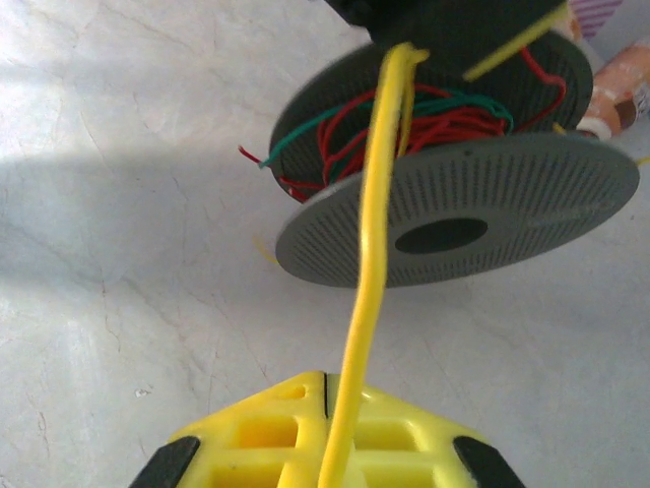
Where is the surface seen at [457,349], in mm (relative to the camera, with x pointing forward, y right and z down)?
(316, 109, 82)

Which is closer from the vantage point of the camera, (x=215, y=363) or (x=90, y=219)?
(x=215, y=363)

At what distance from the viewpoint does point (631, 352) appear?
12.57 inches

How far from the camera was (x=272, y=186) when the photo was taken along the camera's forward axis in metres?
0.364

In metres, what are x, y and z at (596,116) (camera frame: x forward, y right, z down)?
(0.352, 0.246, -0.115)

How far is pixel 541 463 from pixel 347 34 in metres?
0.439

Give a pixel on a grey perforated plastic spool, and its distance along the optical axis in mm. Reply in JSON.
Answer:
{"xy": [549, 193], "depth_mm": 180}

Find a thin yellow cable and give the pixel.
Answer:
[368, 254]

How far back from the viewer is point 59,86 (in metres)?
0.398

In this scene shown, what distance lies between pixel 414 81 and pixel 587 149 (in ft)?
0.247

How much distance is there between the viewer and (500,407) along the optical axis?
0.986 ft

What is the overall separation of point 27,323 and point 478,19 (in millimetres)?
363

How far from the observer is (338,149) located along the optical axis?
8.52 inches

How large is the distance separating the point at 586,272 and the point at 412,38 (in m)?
0.312

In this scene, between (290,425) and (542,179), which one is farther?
(542,179)

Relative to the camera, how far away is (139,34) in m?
0.428

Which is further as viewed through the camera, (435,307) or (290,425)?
(435,307)

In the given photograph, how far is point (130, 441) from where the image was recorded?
284mm

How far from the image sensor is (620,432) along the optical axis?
0.297 meters
